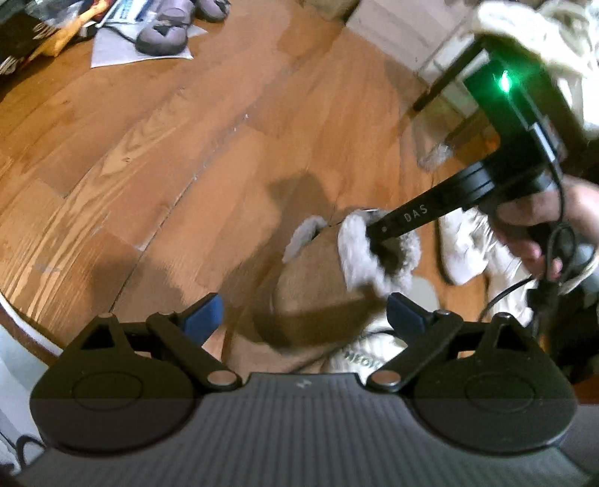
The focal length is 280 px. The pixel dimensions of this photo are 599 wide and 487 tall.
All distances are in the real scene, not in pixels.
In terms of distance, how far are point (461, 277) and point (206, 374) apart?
1.680ft

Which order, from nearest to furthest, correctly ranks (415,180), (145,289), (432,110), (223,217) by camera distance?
(145,289) → (223,217) → (415,180) → (432,110)

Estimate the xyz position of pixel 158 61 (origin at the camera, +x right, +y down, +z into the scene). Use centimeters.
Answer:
(-29.2, -36.2, 42.7)

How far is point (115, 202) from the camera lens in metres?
0.287

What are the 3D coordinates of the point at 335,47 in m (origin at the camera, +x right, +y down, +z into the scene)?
(0.125, -0.719, 0.860)

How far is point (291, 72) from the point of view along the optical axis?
23.98 inches

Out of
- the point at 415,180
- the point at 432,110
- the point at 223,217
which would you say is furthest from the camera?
the point at 432,110

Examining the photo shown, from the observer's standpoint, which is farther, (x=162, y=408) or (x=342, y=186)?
(x=342, y=186)

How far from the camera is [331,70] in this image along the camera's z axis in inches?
28.47

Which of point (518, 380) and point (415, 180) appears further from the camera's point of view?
point (415, 180)

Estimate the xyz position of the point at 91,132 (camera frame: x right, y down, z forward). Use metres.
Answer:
(-0.311, -0.158, 0.303)

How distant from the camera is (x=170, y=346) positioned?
7.2 cm

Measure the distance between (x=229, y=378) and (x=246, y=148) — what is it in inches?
16.01

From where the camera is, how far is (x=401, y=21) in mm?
954

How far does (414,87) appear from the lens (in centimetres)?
103.0

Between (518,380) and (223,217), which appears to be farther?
(223,217)

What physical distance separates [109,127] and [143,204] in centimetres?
15.5

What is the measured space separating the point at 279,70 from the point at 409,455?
2.350ft

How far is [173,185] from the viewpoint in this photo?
334 mm

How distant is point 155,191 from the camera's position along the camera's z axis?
12.57 inches

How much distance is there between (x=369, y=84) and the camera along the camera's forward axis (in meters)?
0.797

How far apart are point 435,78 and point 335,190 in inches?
44.75

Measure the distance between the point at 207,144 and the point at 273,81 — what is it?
10.75 inches
